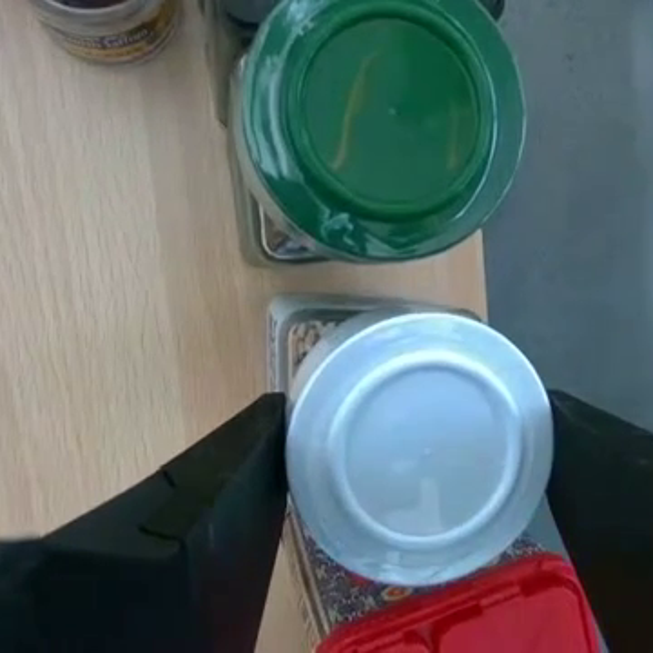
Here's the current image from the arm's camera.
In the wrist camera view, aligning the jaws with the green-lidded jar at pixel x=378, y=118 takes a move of 0.3 inches left and 2.1 inches up.
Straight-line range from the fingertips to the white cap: 0.7 inches.
